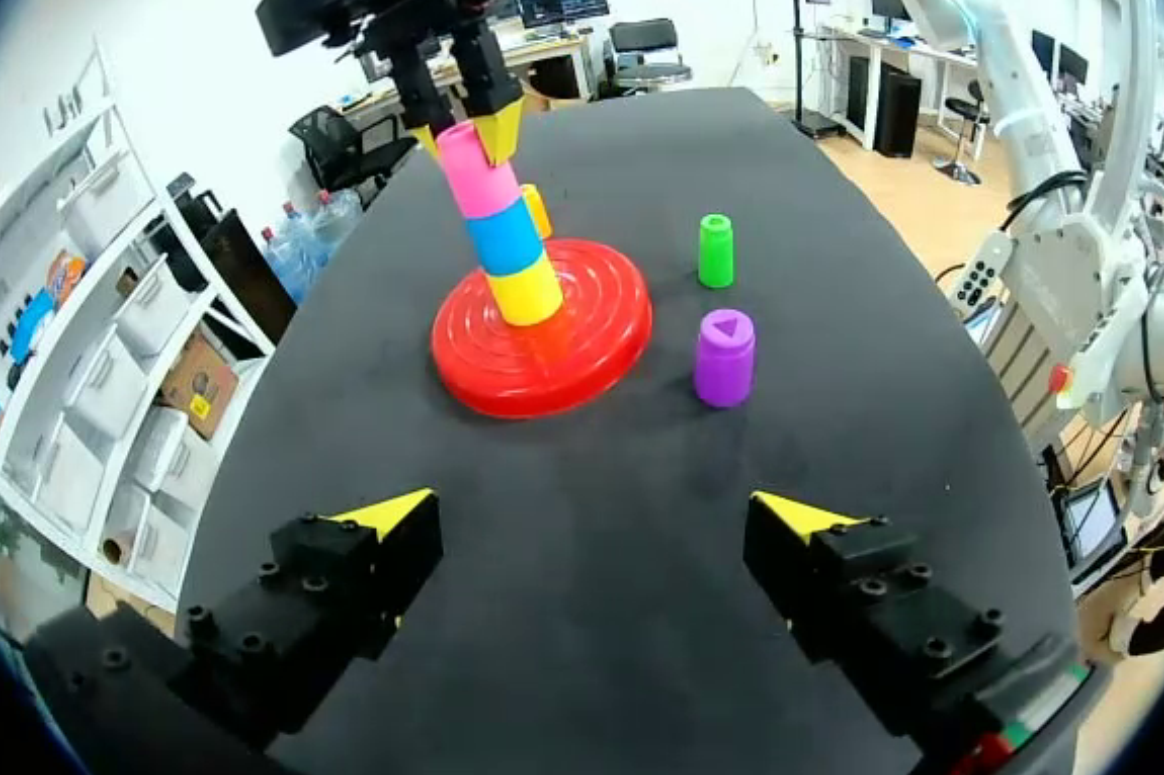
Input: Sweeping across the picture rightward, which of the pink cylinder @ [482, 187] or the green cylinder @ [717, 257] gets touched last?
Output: the green cylinder
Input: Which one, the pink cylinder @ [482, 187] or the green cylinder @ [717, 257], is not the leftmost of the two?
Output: the green cylinder
